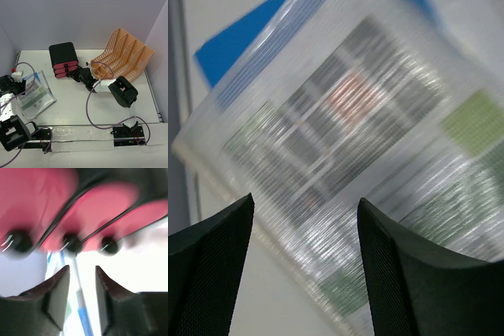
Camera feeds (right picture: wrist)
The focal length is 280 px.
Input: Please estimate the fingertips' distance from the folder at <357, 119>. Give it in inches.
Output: Around 4.1 inches to the folder at <357, 119>.
